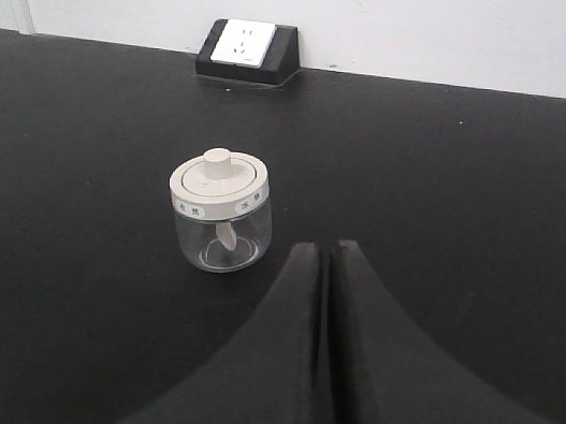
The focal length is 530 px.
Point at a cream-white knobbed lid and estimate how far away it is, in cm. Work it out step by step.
Position in the image: (220, 185)
Endpoints: (170, 184), (267, 184)
Span in the image = 267 - 170 = 97 px
Real span ~ 7.9 cm
Distance = focal length * real span / span in the image = 530 * 7.9 / 97 = 43.2 cm
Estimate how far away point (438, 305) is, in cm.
41.6
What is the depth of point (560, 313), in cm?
40.9
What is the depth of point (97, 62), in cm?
91.3
